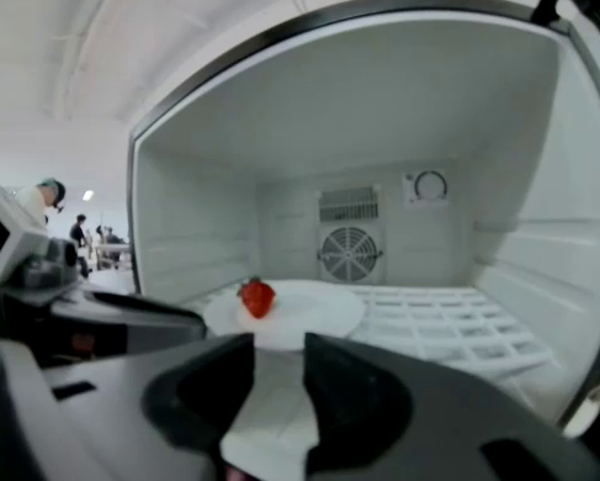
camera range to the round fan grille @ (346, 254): 269 mm
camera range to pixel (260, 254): 335 mm
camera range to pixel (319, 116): 149 mm
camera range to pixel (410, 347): 111 mm
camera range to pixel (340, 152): 221 mm
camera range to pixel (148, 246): 158 mm
